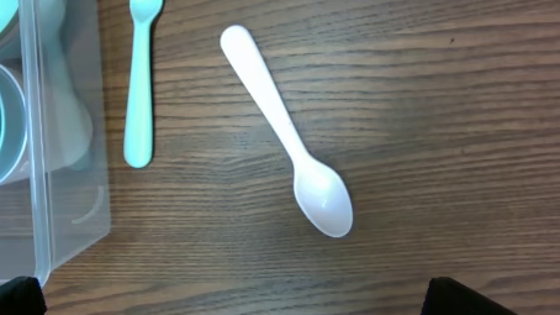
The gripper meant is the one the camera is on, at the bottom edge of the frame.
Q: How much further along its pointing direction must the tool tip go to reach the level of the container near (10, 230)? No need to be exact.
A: about 20 centimetres
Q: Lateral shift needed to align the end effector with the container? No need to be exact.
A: 18 centimetres to the left
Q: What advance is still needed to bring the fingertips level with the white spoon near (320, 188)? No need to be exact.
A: about 16 centimetres
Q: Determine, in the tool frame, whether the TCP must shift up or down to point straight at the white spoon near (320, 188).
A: down
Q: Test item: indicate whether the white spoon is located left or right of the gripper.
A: right
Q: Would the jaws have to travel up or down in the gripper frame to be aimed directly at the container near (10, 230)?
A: down
